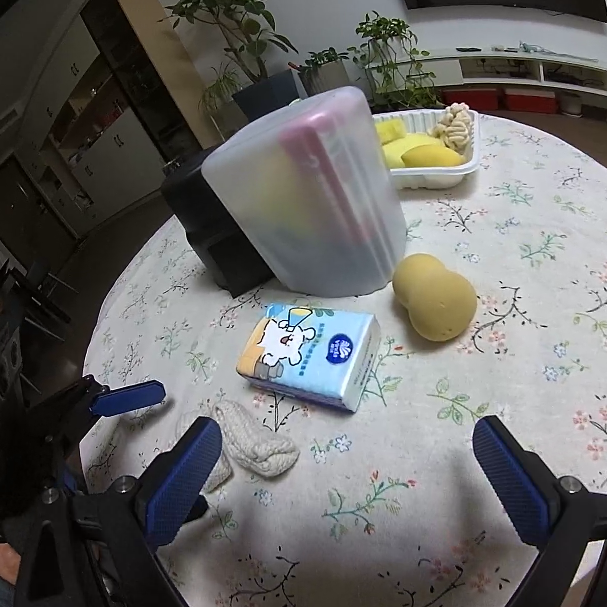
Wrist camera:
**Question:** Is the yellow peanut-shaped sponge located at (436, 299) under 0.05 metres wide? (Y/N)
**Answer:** Y

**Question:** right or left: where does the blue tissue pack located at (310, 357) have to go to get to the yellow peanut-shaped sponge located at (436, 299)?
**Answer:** right

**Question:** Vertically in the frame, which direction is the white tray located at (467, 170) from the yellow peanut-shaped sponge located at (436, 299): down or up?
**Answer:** up

